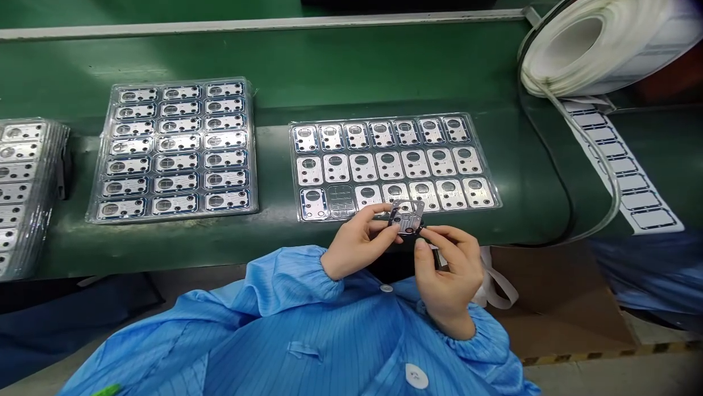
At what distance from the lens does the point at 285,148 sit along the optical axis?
0.292 m

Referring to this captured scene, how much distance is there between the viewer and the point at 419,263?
21.7 centimetres

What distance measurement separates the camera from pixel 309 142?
0.304m

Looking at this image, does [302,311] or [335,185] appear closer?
[302,311]

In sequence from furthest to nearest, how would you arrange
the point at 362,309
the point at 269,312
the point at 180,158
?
1. the point at 180,158
2. the point at 362,309
3. the point at 269,312

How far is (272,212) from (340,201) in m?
0.111

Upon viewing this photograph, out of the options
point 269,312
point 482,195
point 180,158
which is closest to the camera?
point 269,312

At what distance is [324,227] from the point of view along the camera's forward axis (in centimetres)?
27.1

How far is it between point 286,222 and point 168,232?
6.96 inches

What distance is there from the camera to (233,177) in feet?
0.844

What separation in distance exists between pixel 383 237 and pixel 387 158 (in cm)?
18.0

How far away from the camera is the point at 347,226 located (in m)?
0.222

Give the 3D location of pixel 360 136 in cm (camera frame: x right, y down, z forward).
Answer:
(1.4, -13.9, 32.0)

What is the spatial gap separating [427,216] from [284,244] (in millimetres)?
226

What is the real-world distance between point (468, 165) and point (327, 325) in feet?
1.205

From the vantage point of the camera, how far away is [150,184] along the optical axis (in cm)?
23.5

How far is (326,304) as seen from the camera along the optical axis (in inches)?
8.61

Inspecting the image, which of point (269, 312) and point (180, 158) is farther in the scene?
point (180, 158)

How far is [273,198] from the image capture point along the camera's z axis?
0.912 feet

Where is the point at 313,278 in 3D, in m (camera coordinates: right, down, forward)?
(-0.042, 0.118, 0.194)

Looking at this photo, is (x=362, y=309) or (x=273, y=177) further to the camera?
(x=273, y=177)

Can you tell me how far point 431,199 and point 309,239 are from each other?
0.688ft

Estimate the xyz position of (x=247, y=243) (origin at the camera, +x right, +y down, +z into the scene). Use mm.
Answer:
(-154, 89, 248)
